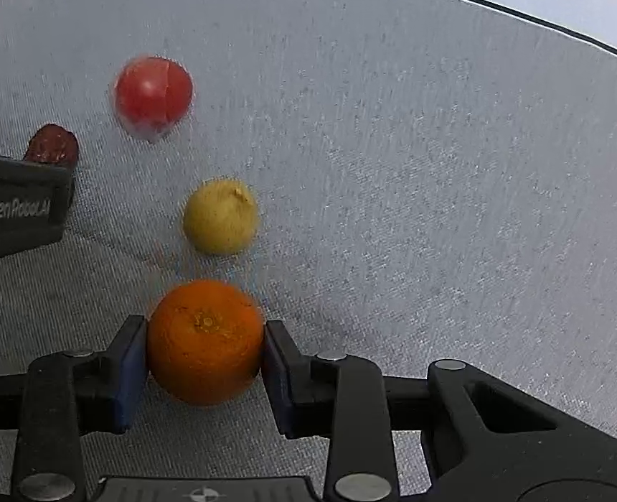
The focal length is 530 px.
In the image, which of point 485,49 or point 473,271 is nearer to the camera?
point 473,271

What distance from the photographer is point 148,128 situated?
21.0cm

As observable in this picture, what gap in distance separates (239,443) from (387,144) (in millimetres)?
131

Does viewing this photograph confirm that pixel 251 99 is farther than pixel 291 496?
Yes

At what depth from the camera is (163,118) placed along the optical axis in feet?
0.674

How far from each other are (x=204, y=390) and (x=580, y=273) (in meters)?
0.155

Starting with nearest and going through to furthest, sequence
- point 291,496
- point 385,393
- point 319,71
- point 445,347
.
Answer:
point 291,496 < point 385,393 < point 445,347 < point 319,71

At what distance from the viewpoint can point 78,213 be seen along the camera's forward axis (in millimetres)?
196

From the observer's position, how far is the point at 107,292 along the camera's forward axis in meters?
0.183

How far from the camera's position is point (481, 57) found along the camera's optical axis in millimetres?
251

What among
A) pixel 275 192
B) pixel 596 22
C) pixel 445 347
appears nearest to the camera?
pixel 445 347

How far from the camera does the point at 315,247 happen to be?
199 millimetres

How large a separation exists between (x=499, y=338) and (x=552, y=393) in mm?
30

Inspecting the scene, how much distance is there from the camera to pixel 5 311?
0.572ft

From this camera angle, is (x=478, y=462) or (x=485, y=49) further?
(x=485, y=49)

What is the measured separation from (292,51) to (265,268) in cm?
11.1

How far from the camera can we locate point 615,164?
227 mm

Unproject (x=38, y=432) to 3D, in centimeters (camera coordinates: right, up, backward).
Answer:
(-3.7, -2.7, -6.7)

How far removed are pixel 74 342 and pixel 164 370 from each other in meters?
0.058

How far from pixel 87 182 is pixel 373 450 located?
0.171 meters

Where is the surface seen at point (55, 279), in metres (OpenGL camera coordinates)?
(-0.092, -0.011, -0.183)

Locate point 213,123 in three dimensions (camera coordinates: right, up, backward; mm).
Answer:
(-39, 54, -221)

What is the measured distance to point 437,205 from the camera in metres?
0.211
